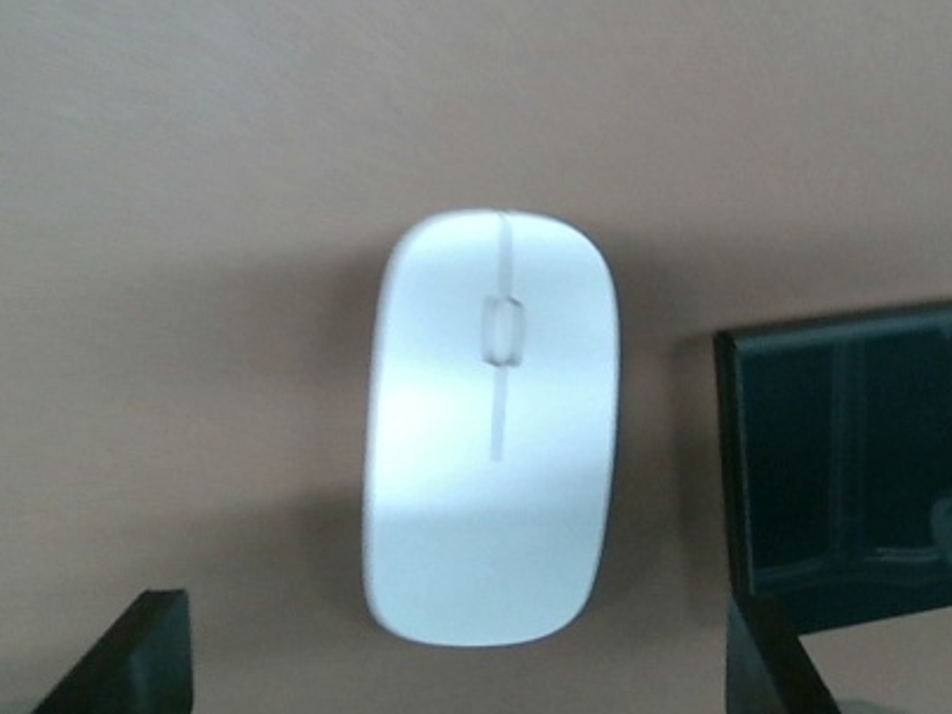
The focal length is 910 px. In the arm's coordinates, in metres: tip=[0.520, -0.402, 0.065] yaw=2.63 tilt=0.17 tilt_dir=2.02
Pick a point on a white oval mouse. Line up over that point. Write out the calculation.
White oval mouse: pixel (492, 430)
Spot straight below the gripper: (442, 488)
Gap right in the picture ~ 0.012 m
Gap up in the picture ~ 0.014 m
Picture right, in the arm's axes = (cos(yaw), sin(yaw)) = (cos(2.63), sin(2.63)) = (-0.872, 0.490)
Picture up, in the arm's axes = (-sin(yaw), cos(yaw)) = (-0.490, -0.872)
Move = gap right * picture right + gap up * picture up = 0.012 * (-0.872, 0.490) + 0.014 * (-0.490, -0.872) = (-0.017, -0.006) m
Goal = tip + move = (0.520, -0.402) + (-0.017, -0.006) = (0.503, -0.408) m
Length of the move = sqrt((-0.017)**2 + (-0.006)**2) = 0.018 m
Lined up already (within 0.02 m)? 0.018 < 0.02, so yes
